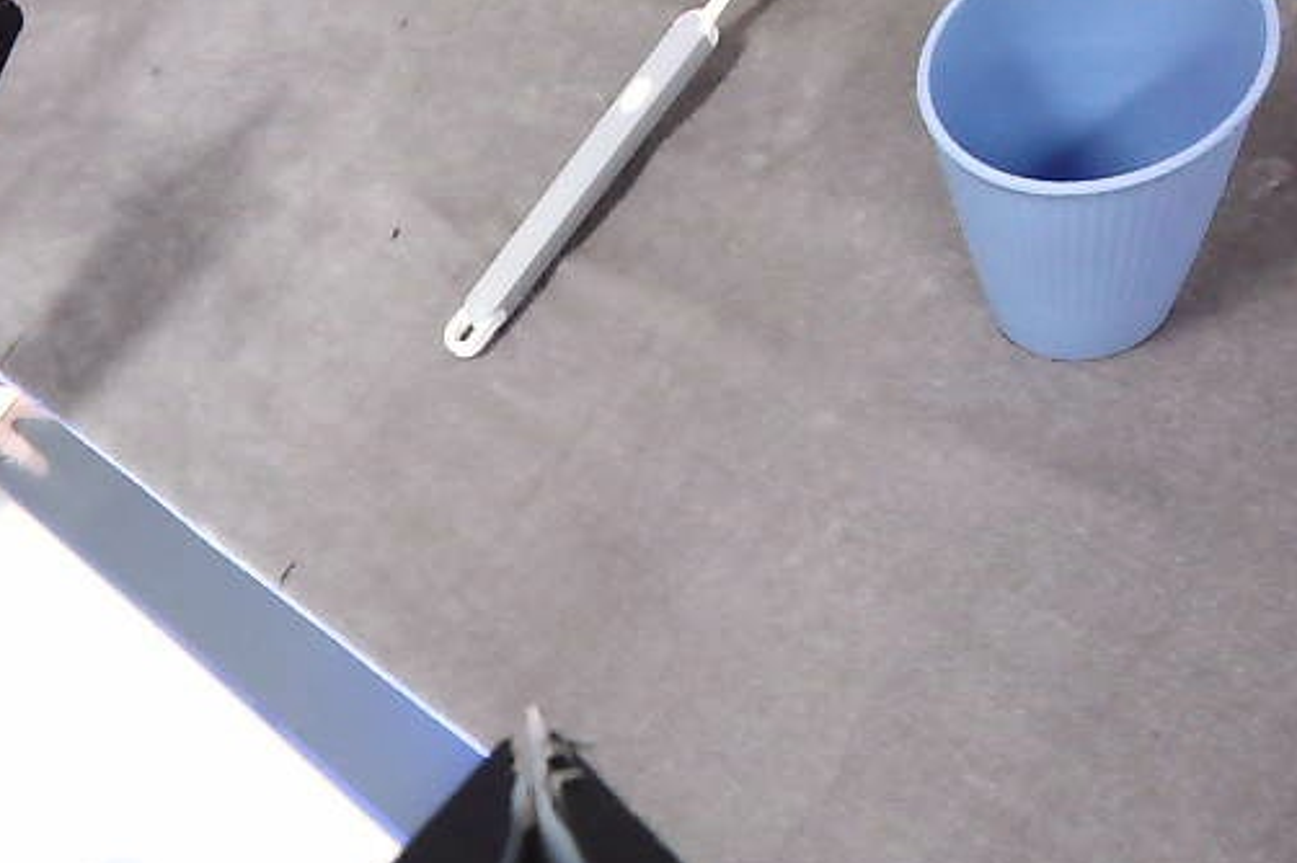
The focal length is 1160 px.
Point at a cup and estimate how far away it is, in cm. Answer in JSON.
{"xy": [1099, 140], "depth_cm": 34.0}
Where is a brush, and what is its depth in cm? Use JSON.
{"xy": [600, 161], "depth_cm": 46.3}
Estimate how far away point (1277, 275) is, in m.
0.360
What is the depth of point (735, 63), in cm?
46.9
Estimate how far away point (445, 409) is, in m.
0.460
